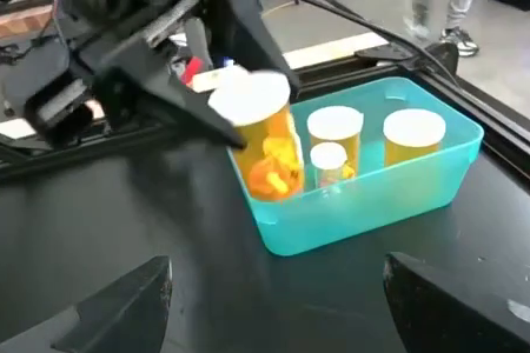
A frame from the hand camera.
<question>Which direction, right or left, would you tug the teal bin at (x=429, y=177) to get it nearer the middle of the image?</question>
<answer>Left</answer>
<question>To put the teal bin at (x=429, y=177) at the image centre by turning the camera, should the camera turn right or left?</question>
<answer>Right</answer>
